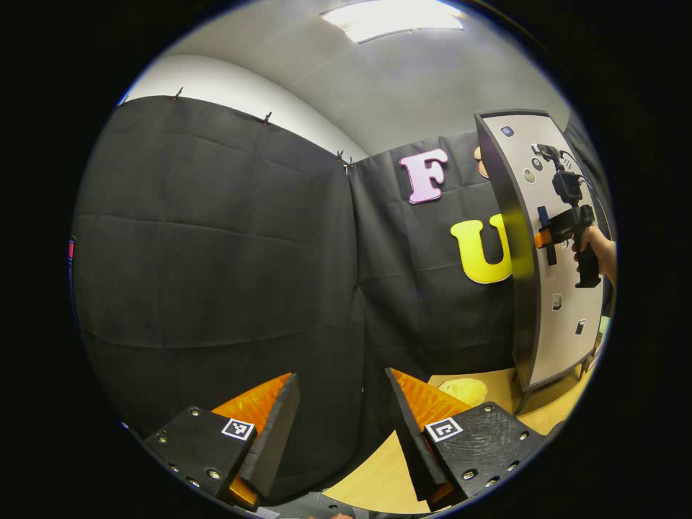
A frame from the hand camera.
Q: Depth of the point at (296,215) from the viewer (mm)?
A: 1122 millimetres
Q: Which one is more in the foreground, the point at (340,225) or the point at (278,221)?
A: the point at (278,221)
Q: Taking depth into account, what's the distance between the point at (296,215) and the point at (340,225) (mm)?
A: 307 millimetres
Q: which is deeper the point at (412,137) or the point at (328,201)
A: the point at (412,137)
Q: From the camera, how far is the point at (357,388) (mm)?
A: 1045 millimetres
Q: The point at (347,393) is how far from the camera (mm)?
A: 994 millimetres
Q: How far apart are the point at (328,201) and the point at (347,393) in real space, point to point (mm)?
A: 1227 millimetres
